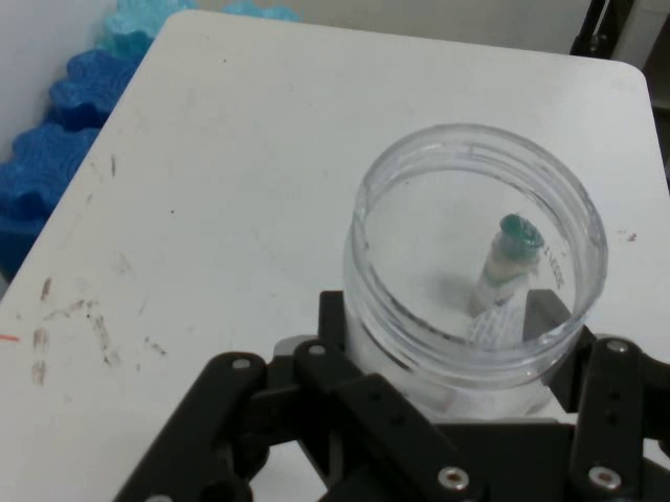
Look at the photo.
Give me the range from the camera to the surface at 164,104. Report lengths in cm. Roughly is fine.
71
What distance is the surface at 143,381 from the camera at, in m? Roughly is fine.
0.51
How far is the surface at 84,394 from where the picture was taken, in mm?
500
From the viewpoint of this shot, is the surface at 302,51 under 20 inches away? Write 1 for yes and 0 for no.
0
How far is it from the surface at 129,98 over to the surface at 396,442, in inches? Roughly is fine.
27
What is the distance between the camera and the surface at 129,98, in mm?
714
